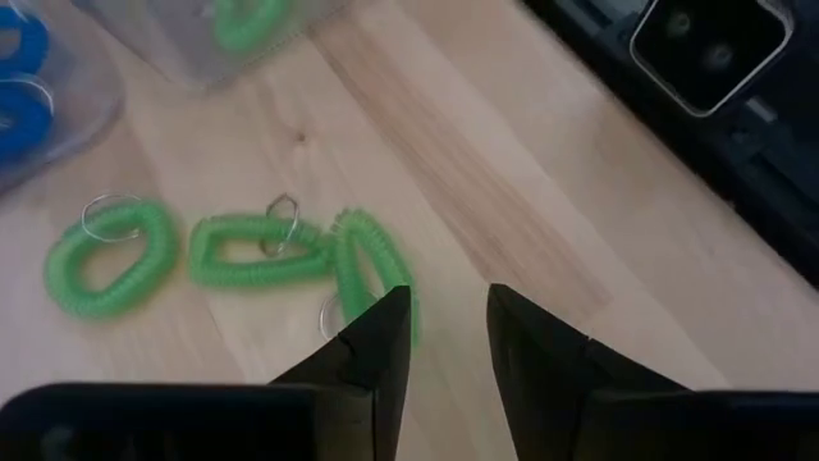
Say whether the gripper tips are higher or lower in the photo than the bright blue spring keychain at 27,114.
lower
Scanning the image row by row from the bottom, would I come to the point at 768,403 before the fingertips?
yes
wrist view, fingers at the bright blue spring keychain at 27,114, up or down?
up
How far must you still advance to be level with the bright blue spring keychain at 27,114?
96 mm
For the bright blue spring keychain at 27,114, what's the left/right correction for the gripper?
left: 185 mm
